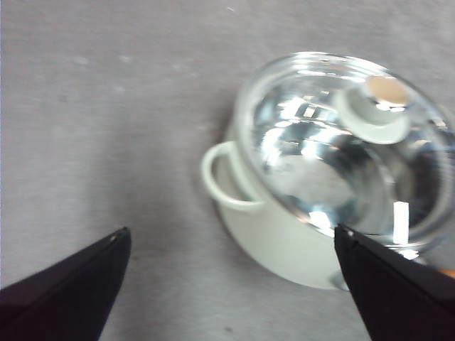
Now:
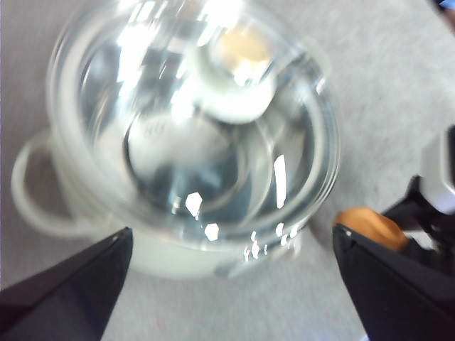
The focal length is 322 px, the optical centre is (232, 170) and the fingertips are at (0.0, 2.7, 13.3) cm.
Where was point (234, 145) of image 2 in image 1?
[355, 186]
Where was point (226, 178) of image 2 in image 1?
[344, 212]
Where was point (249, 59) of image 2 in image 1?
[392, 97]
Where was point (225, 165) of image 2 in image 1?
[344, 201]
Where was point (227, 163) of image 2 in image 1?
[347, 200]
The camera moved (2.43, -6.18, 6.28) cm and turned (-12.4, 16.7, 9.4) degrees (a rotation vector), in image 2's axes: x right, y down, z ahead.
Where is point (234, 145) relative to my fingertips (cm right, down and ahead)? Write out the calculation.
In image 1: (355, 186)
Lens distortion: small
With the camera's turn undone = (355, 186) rotated by (12.4, -16.7, -9.4) degrees = (252, 105)
Shift in y = 105 − 145 = -40 px
Pixels from centre = 105 − 170 = -65 px
Depth = (focal length × move down − pixels from centre × move ahead) ÷ shift = (322 × (-6.18) − (-65) × 6.28) ÷ (-40) = (-1989.96 − (-408.2)) ÷ (-40) = -1581.76 ÷ (-40) = 39.5 cm
Right of the camera = (x − centre x) × depth ÷ focal length = (234 − 232) × 39.5 ÷ 322 = 0.2 cm
Down from the camera = (y − centre y) × depth ÷ focal length = (145 − 170) × 39.5 ÷ 322 = -3.1 cm
From the fingertips = (right, down, depth) − fingertips = (0.2, -3.1, 39.5) − (0.0, 2.7, 13.3) = (0.2, -5.8, 26.2) cm
Between the fingers? no
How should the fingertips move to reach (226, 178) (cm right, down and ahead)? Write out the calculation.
In image 1: (344, 212)
Lens distortion: small
With the camera's turn undone = (344, 212) rotated by (12.4, -16.7, -9.4) degrees = (245, 131)
Shift in y = 131 − 178 = -47 px
Pixels from centre = 131 − 170 = -39 px
Depth = (focal length × move down − pixels from centre × move ahead) ÷ shift = (322 × (-6.18) − (-39) × 6.28) ÷ (-47) = (-1989.96 − (-244.92)) ÷ (-47) = -1745.04 ÷ (-47) = 37.1 cm
Right of the camera = (x − centre x) × depth ÷ focal length = (226 − 232) × 37.1 ÷ 322 = -0.7 cm
Down from the camera = (y − centre y) × depth ÷ focal length = (178 − 170) × 37.1 ÷ 322 = 0.9 cm
From the fingertips = (right, down, depth) − fingertips = (-0.7, 0.9, 37.1) − (0.0, 2.7, 13.3) = (-0.7, -1.8, 23.8) cm
Between the fingers? no
